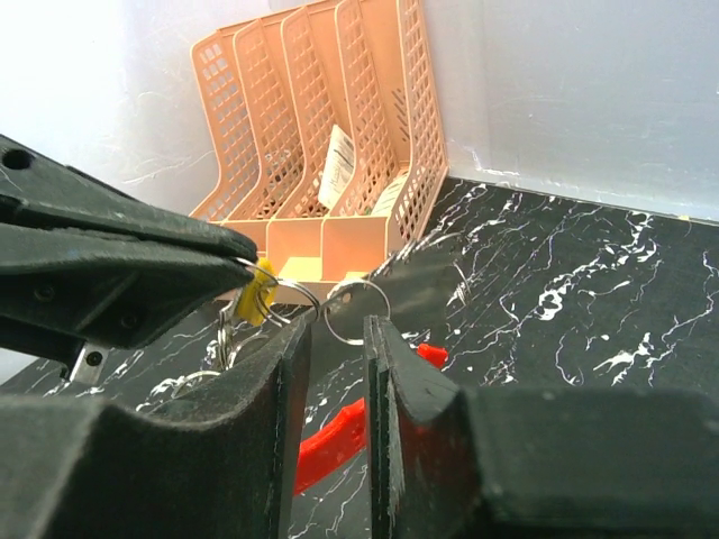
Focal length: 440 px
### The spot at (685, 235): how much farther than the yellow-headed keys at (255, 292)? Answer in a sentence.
Taking the yellow-headed keys at (255, 292) as the reference, the spot at (685, 235) is farther away by 32.0 centimeters.

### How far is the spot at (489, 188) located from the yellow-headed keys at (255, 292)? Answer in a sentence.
A string stretched from the spot at (489, 188) to the yellow-headed keys at (255, 292) would measure 55.4 centimeters.

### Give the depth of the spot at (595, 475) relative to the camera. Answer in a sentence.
The scene depth at the spot at (595, 475) is 3.0 centimeters.

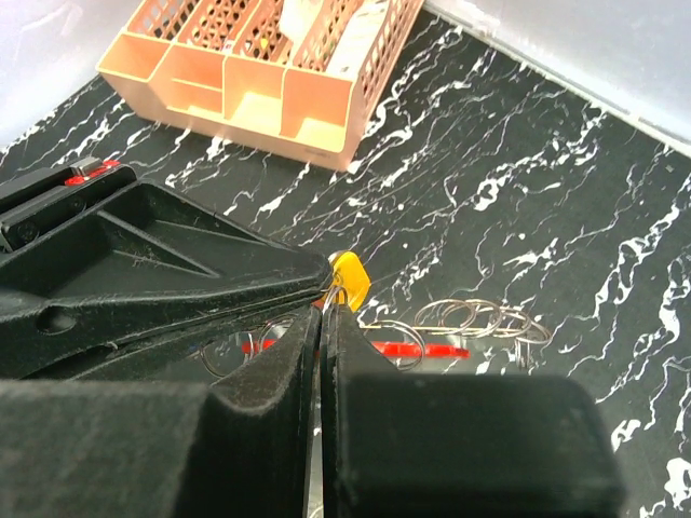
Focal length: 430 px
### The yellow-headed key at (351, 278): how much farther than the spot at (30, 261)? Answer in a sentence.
Taking the spot at (30, 261) as the reference, the yellow-headed key at (351, 278) is farther away by 4.7 centimeters.

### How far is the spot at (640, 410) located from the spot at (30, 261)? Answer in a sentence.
A string stretched from the spot at (640, 410) to the spot at (30, 261) would measure 46.6 centimeters.

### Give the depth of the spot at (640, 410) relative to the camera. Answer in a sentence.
The scene depth at the spot at (640, 410) is 38.4 centimeters.

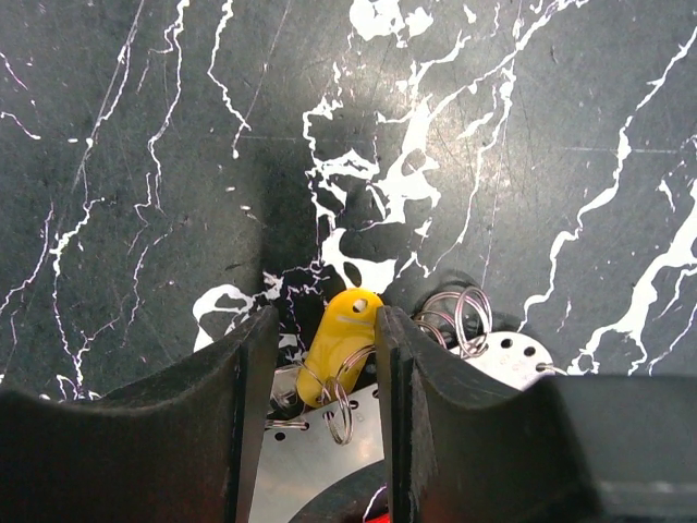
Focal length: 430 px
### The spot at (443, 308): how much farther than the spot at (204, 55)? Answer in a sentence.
Taking the spot at (204, 55) as the reference, the spot at (443, 308) is farther away by 2.3 centimeters.

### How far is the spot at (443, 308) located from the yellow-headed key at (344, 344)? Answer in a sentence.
A string stretched from the spot at (443, 308) to the yellow-headed key at (344, 344) would measure 3.8 centimeters.

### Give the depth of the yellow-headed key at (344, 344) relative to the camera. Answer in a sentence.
The scene depth at the yellow-headed key at (344, 344) is 14.7 centimeters.

